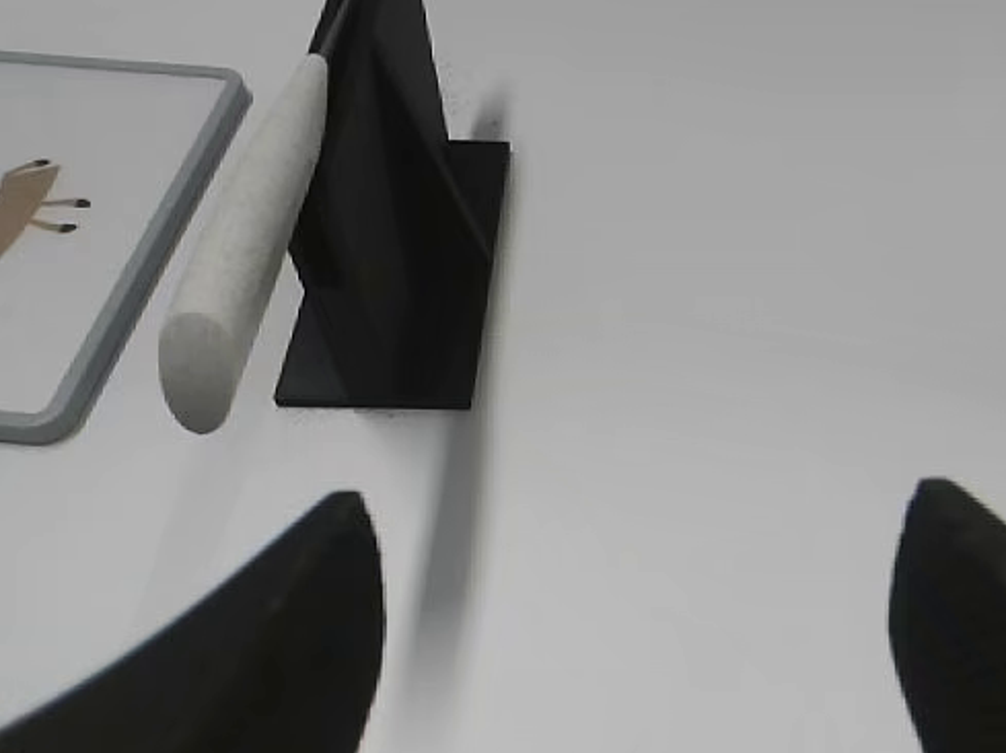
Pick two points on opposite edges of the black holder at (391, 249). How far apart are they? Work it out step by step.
Real span: about 17.3 cm
Edge pixels: (377, 406), (422, 4)
Span in the image = sqrt((422 - 377)^2 + (406 - 4)^2) = 405 px
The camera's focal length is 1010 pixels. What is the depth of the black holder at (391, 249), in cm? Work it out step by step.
Depth = focal length * real span / span in the image = 1010 * 17.3 / 405 = 43.1 cm
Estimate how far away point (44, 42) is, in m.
0.542
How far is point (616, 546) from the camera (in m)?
0.380
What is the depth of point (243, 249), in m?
0.264
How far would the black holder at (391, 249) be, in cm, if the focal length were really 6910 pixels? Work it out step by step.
Depth = focal length * real span / span in the image = 6910 * 17.3 / 405 = 295.2 cm
